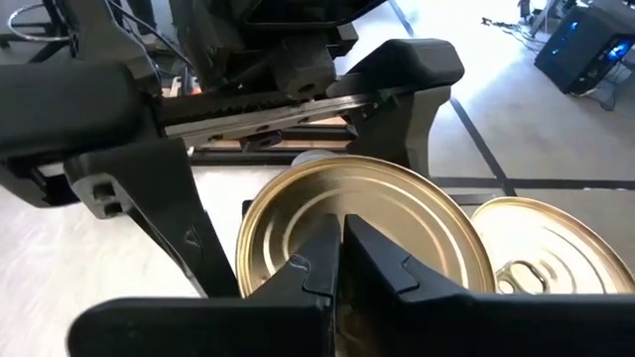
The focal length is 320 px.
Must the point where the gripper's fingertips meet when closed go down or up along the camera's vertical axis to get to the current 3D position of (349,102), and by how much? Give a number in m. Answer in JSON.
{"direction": "up", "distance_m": 0.054}

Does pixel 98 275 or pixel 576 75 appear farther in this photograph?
pixel 576 75

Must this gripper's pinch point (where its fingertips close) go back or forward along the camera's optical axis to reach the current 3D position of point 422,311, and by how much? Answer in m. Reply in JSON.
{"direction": "back", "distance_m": 0.058}

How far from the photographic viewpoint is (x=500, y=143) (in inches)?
77.30

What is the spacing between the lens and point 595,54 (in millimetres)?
2354

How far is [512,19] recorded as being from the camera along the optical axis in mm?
3332

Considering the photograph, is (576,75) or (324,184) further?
(576,75)

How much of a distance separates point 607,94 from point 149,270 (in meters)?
3.35

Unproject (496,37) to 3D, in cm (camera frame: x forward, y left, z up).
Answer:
(297.3, -166.1, 130.8)

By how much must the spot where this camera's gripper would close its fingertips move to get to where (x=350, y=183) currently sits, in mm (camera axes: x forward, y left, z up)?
(13, -2, 16)

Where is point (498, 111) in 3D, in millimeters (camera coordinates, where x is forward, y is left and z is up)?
(2183, -1230, 453)

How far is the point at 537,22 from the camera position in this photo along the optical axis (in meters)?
3.27

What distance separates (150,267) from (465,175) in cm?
171.2

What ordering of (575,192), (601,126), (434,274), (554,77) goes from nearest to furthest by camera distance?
(434,274), (575,192), (601,126), (554,77)

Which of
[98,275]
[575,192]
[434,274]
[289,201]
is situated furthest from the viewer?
[575,192]

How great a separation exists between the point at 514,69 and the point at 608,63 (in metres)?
0.61

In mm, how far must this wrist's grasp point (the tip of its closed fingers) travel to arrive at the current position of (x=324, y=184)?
21

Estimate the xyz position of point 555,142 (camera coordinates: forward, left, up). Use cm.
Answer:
(204.8, -151.9, 23.1)

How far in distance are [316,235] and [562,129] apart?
265.8 centimetres

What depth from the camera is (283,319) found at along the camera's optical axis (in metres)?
0.04

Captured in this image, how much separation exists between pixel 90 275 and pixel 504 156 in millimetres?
2066

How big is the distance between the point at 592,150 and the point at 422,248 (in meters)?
2.60

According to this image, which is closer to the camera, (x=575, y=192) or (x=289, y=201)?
(x=289, y=201)

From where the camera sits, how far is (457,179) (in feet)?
5.63

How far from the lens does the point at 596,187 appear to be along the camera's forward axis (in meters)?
1.83

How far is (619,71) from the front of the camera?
2.66 meters

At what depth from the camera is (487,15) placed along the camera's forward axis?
10.875 feet
